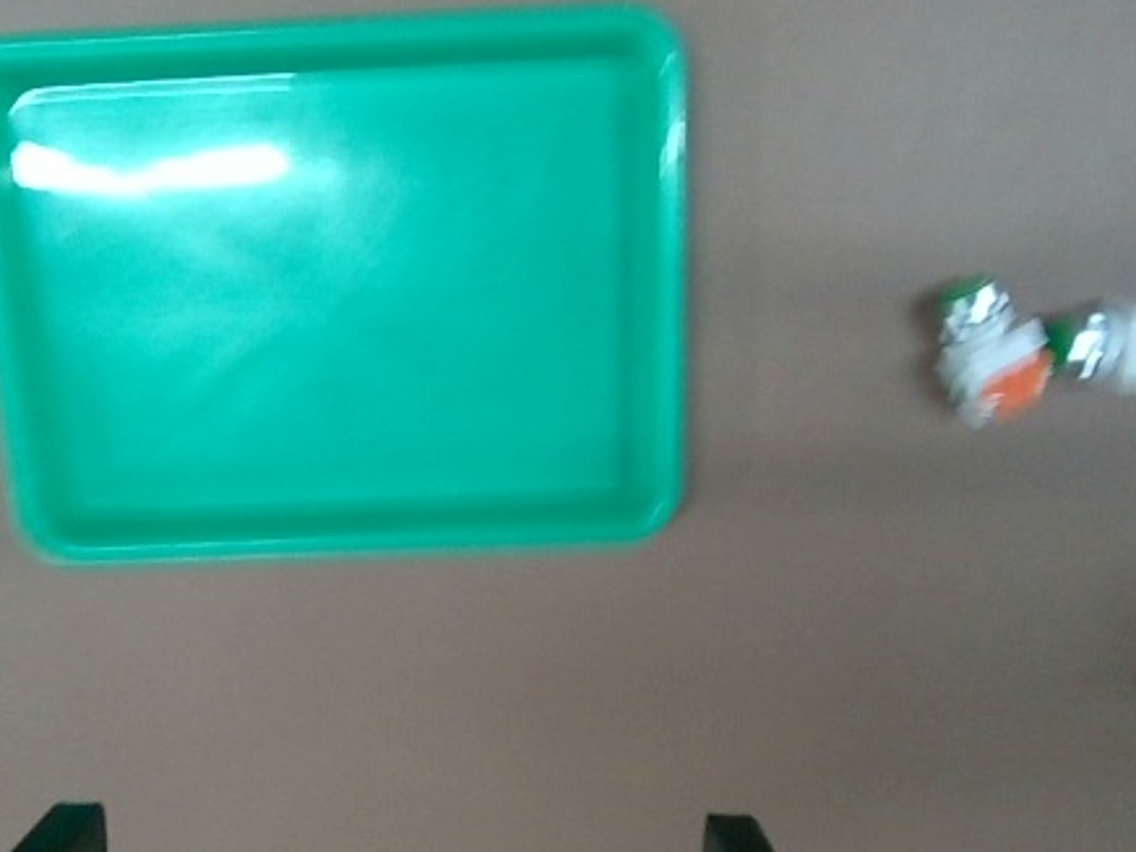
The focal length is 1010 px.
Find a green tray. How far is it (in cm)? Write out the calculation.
Pixel: (332, 285)
Edge pixels: (312, 22), (339, 550)
Size in pixels = sqrt((339 - 312)**2 + (550 - 22)**2) = 529 px
Physical size ~ 25.1 cm
Depth = focal length * physical size / size in pixels = 1010 * 25.1 / 529 = 47.9 cm
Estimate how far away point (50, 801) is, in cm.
58.3
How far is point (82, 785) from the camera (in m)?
0.580
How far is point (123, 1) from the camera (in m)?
0.468
